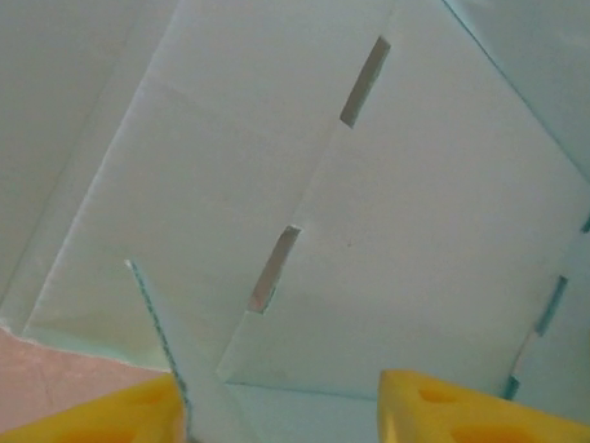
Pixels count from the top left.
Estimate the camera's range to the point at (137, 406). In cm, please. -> 7.6 centimetres
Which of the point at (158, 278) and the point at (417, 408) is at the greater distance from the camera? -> the point at (158, 278)
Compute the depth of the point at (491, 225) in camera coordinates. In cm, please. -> 17.6 centimetres
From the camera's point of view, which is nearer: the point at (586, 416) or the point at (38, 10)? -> the point at (38, 10)
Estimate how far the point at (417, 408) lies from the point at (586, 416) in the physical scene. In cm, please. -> 13.3 centimetres
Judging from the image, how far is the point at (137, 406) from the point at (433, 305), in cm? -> 12.3 centimetres
